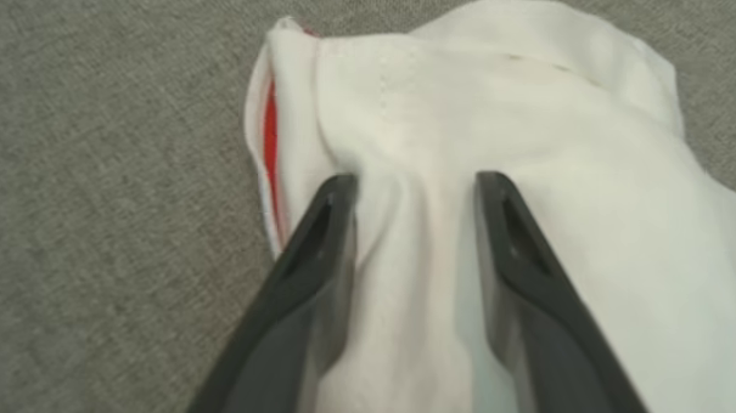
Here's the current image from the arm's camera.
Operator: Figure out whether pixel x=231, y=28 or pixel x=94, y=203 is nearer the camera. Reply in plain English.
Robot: Pixel x=94, y=203, it seems.
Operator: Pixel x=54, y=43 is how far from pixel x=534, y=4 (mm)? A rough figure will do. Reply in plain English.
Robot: Straight line: 106 millimeters.
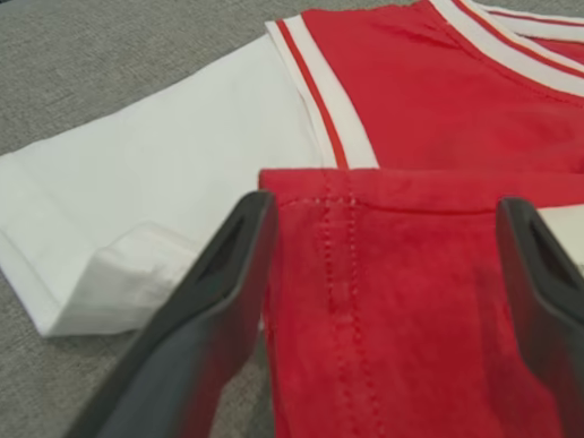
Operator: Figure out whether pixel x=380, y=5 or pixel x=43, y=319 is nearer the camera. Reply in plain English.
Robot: Pixel x=43, y=319, it seems.
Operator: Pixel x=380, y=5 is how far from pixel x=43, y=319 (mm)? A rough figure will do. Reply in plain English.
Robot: Straight line: 182 millimeters.
